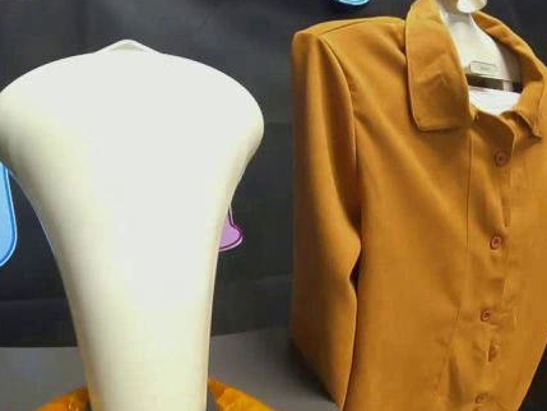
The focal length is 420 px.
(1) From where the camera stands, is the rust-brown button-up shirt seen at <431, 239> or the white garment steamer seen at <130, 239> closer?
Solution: white garment steamer
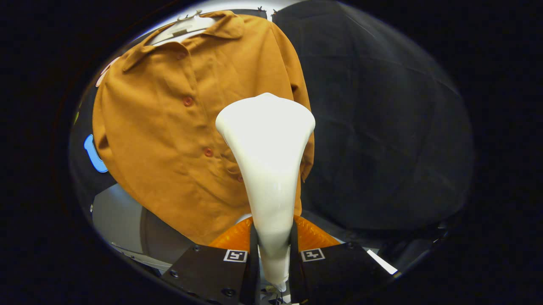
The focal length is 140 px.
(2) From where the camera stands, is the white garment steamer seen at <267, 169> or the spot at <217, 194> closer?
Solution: white garment steamer seen at <267, 169>
